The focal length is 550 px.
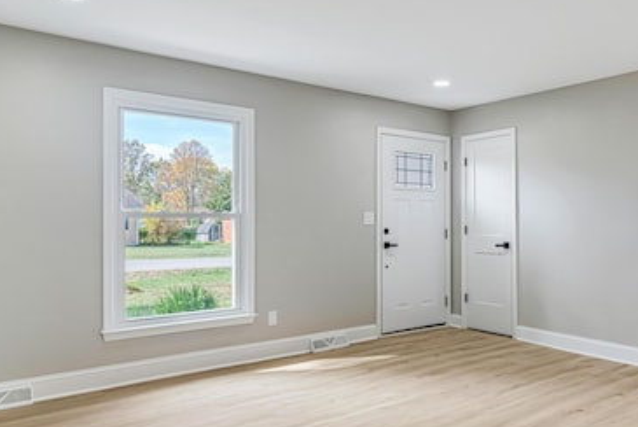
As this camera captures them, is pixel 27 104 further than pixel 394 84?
No

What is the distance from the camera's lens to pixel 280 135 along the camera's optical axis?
517cm

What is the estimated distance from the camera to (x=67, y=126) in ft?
13.9

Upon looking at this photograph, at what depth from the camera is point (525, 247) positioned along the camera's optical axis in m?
5.45

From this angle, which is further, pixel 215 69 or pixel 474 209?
pixel 474 209

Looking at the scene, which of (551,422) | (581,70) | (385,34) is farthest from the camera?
(581,70)

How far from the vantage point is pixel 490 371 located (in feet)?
14.4

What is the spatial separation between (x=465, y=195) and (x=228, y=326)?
9.92 feet

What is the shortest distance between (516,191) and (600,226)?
1.01 metres

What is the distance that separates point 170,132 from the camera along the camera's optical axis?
15.4 feet

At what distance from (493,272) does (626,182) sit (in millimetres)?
1765

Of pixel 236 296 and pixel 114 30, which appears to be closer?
pixel 114 30

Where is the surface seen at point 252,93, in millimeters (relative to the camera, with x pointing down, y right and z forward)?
(-1059, -562, 5022)

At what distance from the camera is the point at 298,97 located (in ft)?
17.4

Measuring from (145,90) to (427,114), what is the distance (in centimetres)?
307

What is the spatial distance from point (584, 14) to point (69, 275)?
3.91m

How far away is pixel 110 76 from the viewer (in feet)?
14.4

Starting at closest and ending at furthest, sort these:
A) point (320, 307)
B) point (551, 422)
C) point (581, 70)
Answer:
point (551, 422) → point (581, 70) → point (320, 307)

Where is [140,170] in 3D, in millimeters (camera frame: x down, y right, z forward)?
(-334, -1354, 4549)

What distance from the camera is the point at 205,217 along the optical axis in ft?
15.8

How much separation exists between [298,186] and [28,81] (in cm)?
222

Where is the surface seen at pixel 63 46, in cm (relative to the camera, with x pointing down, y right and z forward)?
(-119, -178, 422)

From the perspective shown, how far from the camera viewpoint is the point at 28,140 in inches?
162
